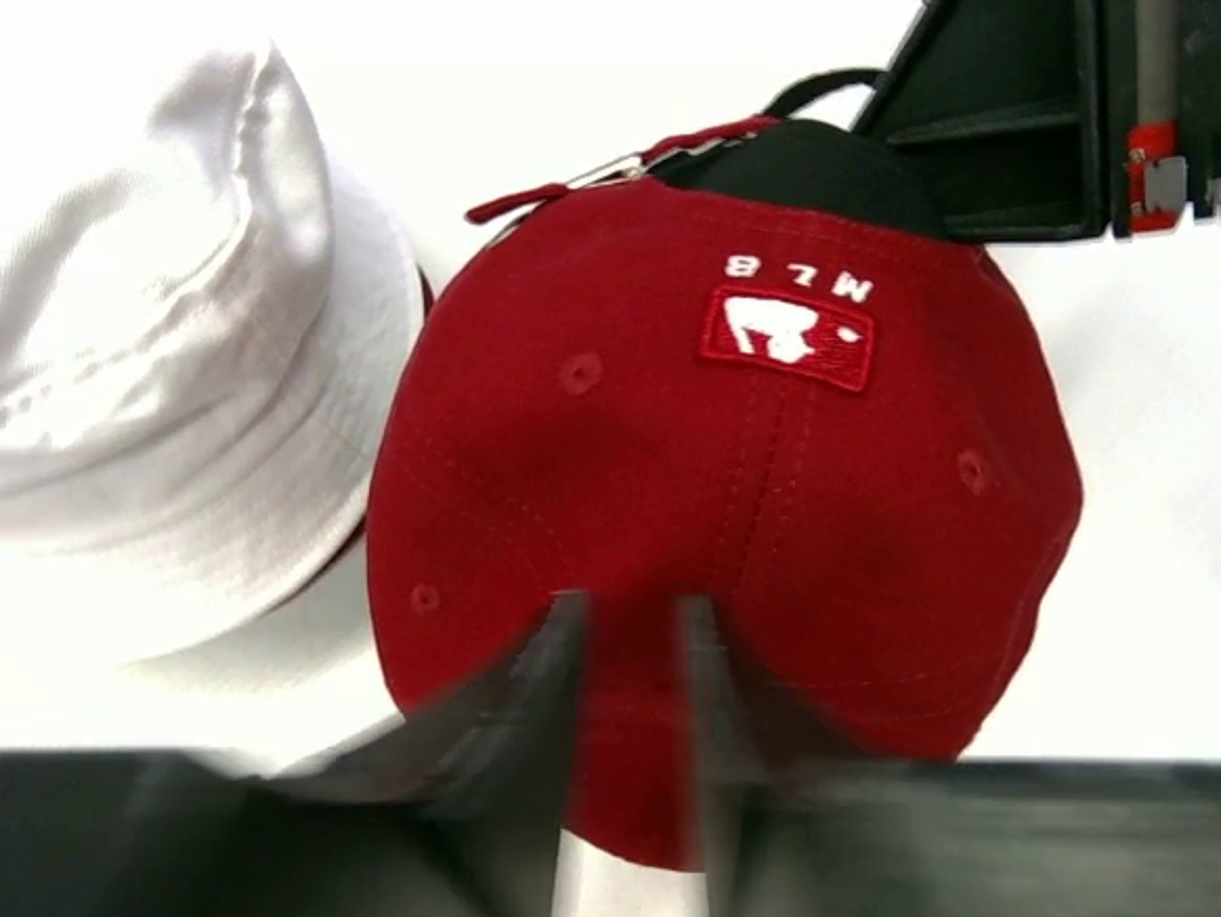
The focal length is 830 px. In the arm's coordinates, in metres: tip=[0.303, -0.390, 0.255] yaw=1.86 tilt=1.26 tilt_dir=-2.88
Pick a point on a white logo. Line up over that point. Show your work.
White logo: pixel (787, 340)
Where the gripper would land: (639, 607)
Gap right in the image ~ 0.024 m
Gap up in the image ~ 0.047 m
Image right, in the arm's axes = (cos(yaw), sin(yaw)) = (cos(1.86), sin(1.86)) = (-0.285, 0.958)
Image up, in the arm's axes = (-sin(yaw), cos(yaw)) = (-0.958, -0.285)
Move = gap right * image right + gap up * image up = 0.024 * (-0.285, 0.958) + 0.047 * (-0.958, -0.285) = (-0.052, 0.010) m
Target = tip + move = (0.303, -0.390) + (-0.052, 0.010) = (0.251, -0.380) m
Distance to move = sqrt((-0.052)**2 + 0.010**2) = 0.053 m
Lined up to begin with (within 0.02 m)? 0.053 >= 0.02, so no
